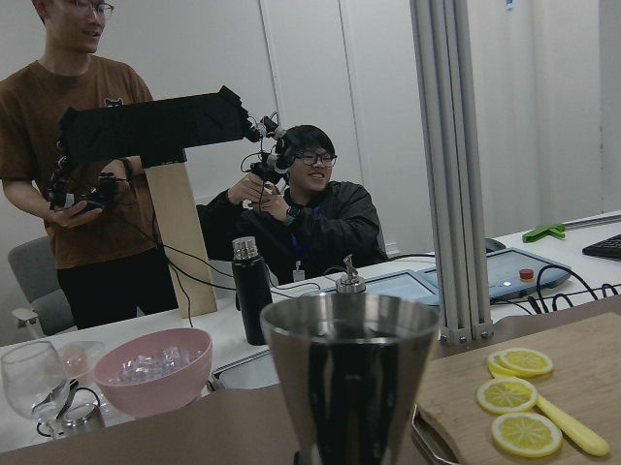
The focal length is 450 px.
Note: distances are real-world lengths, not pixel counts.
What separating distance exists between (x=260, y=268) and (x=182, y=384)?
293 millimetres

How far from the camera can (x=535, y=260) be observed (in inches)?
44.32

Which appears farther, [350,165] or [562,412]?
[350,165]

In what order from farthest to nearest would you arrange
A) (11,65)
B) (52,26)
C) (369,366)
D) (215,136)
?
(11,65), (52,26), (215,136), (369,366)

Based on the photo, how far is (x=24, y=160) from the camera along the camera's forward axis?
131.3cm

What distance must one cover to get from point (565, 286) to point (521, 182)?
188.4 centimetres

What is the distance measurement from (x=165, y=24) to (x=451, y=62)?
2.193 metres

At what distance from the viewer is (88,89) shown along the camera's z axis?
1352 mm

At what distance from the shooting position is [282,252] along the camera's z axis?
4.996 ft

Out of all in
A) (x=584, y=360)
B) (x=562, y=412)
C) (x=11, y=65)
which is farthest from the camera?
(x=11, y=65)

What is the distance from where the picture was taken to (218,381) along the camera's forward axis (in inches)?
30.48

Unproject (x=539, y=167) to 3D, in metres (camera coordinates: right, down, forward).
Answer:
(1.312, -0.391, 2.585)

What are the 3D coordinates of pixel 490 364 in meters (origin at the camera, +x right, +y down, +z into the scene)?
(0.211, 0.152, 0.529)

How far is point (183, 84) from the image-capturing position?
2407 mm

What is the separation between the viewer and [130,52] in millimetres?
2315

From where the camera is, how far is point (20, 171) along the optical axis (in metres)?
1.311

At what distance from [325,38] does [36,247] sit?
5.983ft

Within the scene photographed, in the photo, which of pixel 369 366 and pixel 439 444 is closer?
pixel 369 366

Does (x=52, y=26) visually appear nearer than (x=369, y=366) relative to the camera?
No

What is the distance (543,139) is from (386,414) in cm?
272.8

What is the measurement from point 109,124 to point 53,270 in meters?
1.274

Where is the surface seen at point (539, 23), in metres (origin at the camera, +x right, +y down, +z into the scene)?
(1.194, -1.110, 2.355)

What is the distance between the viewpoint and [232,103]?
1.118m
